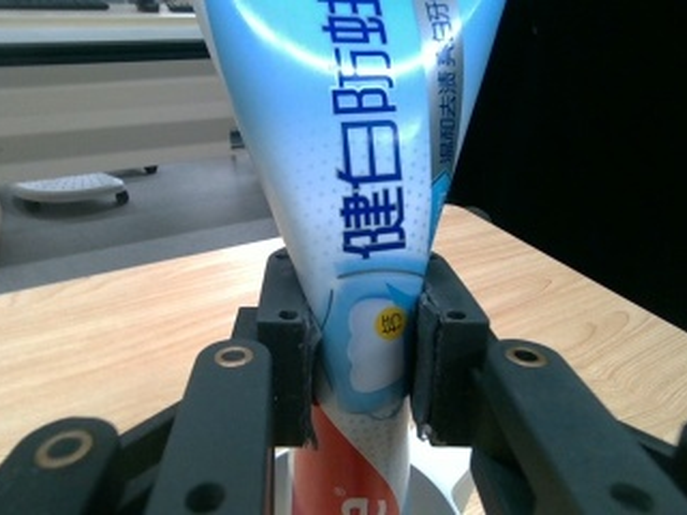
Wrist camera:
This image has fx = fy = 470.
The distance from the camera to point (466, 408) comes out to 8.0 centimeters.
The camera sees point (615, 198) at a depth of 99.6 centimeters.
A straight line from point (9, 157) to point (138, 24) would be 51.7 centimeters long.
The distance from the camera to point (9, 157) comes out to 122.3 centimeters.
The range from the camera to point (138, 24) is 122.1 centimeters.
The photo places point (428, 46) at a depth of 7.9 centimeters.
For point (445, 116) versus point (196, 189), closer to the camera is point (445, 116).
